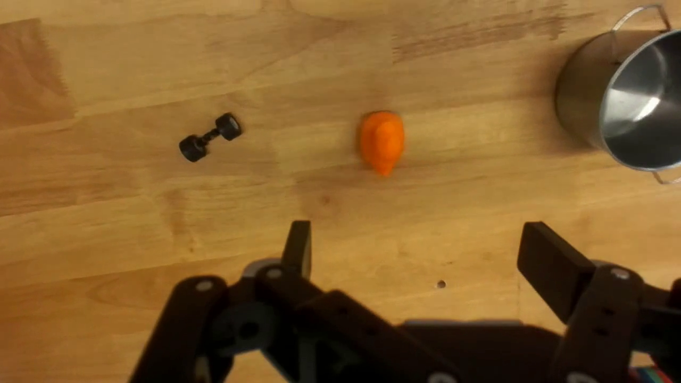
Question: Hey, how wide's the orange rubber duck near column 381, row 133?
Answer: 3.6cm

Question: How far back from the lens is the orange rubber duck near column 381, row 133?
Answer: 30.0cm

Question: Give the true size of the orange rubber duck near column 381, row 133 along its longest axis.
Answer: 5.1cm

